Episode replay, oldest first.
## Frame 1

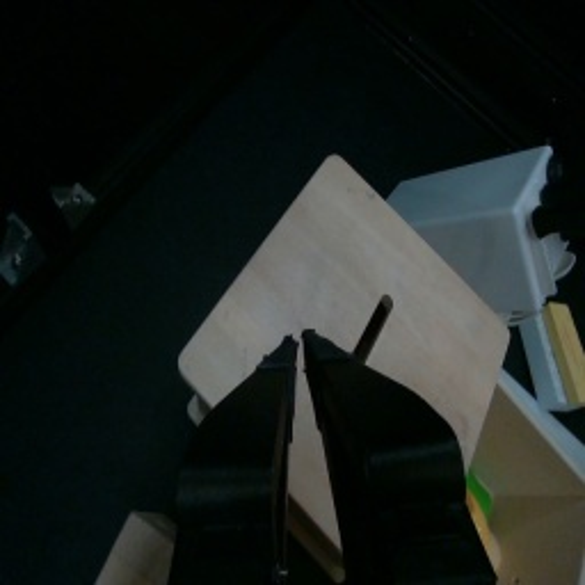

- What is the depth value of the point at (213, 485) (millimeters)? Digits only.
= 70
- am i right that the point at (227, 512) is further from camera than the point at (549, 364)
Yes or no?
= No.
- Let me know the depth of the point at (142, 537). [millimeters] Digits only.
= 132
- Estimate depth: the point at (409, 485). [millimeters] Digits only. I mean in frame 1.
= 71
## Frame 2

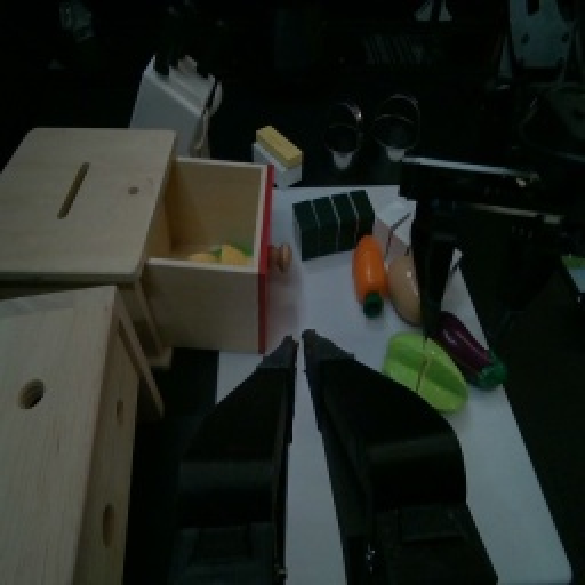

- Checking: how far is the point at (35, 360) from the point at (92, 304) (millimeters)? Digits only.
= 39
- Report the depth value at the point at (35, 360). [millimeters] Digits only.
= 214
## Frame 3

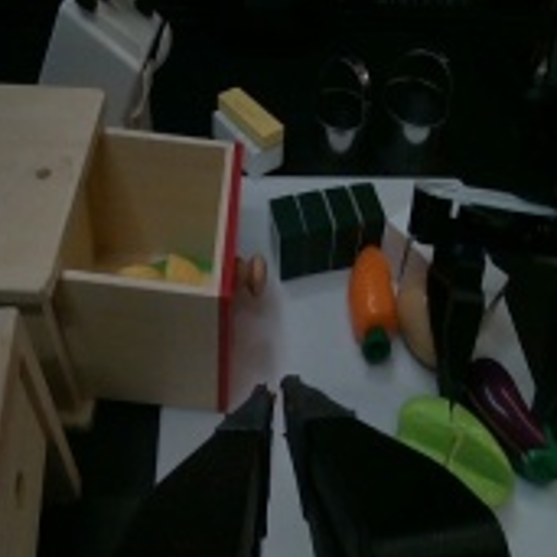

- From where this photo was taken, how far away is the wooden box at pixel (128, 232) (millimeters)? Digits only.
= 399
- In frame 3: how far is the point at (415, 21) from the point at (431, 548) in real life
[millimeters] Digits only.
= 697
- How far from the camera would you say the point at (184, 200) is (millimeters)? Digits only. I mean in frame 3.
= 388
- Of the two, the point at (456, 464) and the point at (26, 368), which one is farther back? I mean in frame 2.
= point at (26, 368)
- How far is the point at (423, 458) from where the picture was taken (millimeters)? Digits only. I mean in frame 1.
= 72
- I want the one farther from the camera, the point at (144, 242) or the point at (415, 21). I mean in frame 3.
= point at (415, 21)
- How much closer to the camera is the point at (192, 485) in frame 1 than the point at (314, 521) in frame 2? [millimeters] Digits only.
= 210
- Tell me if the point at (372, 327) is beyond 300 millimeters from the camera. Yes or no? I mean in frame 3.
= Yes.
